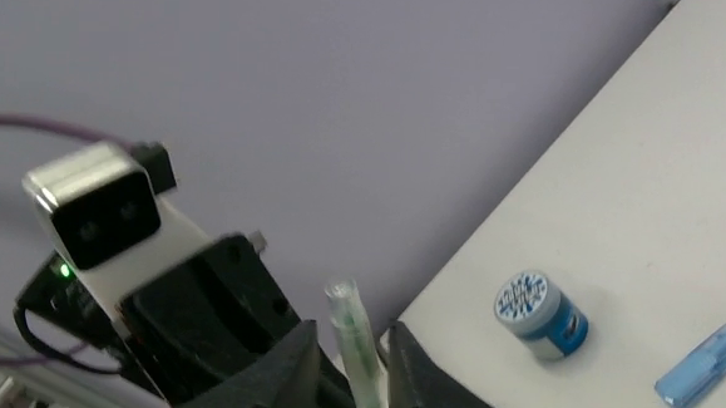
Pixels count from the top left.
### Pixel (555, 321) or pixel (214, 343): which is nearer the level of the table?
pixel (555, 321)

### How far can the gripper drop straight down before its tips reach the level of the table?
approximately 31.5 centimeters

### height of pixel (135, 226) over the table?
approximately 37.7 centimeters

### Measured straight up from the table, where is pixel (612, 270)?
approximately 0.0 centimeters

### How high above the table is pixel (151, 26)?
approximately 49.5 centimeters

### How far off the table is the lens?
approximately 38.3 centimeters

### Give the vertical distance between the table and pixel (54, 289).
approximately 38.7 centimeters

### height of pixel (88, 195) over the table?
approximately 39.8 centimeters

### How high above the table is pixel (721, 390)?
approximately 0.0 centimeters

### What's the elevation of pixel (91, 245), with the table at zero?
approximately 38.6 centimeters

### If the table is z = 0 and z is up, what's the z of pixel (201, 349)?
approximately 33.1 centimeters

